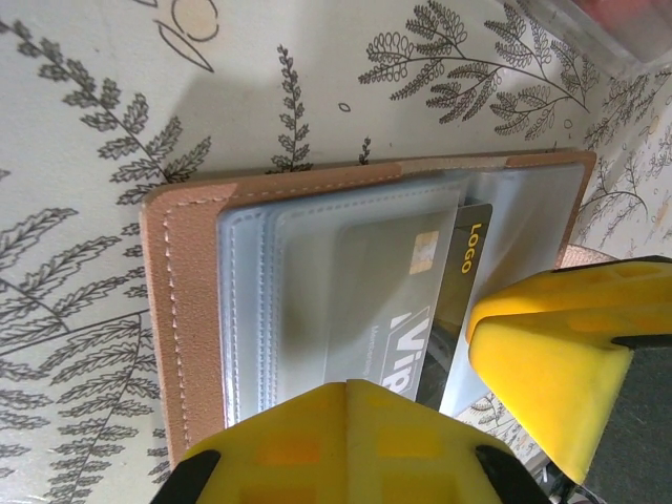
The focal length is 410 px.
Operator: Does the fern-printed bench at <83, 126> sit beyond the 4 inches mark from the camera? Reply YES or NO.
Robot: NO
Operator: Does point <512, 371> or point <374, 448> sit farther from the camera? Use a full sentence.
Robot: For point <512, 371> versus point <374, 448>, the deeper object is point <512, 371>.
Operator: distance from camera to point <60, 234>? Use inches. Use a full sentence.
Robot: Judging by eye, point <60, 234> is 2.5 inches from the camera.
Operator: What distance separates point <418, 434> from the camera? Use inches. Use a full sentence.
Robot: Seen from the camera, point <418, 434> lies at a depth of 2.8 inches.
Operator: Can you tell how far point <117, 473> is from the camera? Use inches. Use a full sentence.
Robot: The camera sees point <117, 473> at a depth of 3.5 inches.
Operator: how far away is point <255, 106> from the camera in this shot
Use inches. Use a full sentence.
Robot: From where the picture was taken, point <255, 106> is about 3.0 inches away.
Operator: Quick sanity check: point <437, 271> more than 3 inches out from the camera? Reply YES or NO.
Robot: YES
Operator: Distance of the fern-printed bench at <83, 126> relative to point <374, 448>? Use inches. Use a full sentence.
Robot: Going straight from point <374, 448> to the fern-printed bench at <83, 126> covers 2.6 inches.
